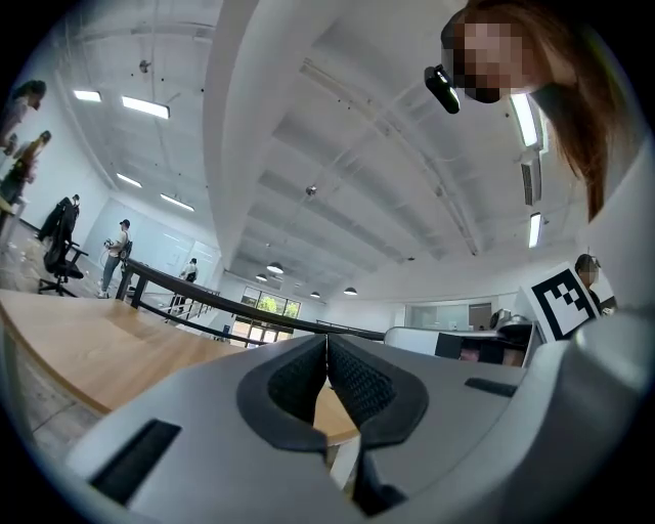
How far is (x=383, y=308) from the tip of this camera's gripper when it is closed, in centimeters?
704.8

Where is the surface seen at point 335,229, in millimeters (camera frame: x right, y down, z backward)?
(266, -963, -4882)

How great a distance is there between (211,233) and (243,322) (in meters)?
4.78

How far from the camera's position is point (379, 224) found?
425.7 centimetres

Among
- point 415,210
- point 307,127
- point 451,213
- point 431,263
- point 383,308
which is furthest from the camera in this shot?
point 383,308

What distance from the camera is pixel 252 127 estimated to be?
1394mm

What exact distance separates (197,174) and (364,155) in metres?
4.66

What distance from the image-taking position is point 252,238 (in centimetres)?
602.0

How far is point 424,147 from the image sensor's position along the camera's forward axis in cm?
184.6

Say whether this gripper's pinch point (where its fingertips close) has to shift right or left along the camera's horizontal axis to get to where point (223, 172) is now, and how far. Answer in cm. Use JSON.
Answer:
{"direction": "left", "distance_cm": 122.5}

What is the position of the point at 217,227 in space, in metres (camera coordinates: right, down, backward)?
(-2.179, -0.641, -2.684)

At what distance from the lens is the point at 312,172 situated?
3.08 m

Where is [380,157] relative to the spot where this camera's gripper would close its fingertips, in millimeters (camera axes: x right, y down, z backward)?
(943, -1888, -2276)

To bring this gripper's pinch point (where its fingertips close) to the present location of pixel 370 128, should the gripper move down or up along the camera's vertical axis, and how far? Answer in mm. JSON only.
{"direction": "up", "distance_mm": 2111}

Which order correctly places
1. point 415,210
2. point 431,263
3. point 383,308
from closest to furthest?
point 415,210 → point 431,263 → point 383,308

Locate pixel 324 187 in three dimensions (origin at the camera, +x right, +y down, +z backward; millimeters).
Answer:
(-45, -1689, -3428)

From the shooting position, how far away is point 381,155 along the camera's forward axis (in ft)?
7.67

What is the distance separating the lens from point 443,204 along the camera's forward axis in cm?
258.8

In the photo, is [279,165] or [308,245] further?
[308,245]

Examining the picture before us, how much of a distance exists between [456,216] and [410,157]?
189.0 cm

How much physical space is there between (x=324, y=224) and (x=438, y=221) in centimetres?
320.7

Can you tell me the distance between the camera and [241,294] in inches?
261.18

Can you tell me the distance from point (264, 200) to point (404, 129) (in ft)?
12.62

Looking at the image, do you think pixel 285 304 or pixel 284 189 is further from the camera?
pixel 285 304

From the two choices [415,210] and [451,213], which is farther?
[415,210]

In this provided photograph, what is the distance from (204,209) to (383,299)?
780.7 cm

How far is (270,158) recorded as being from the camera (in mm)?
2867
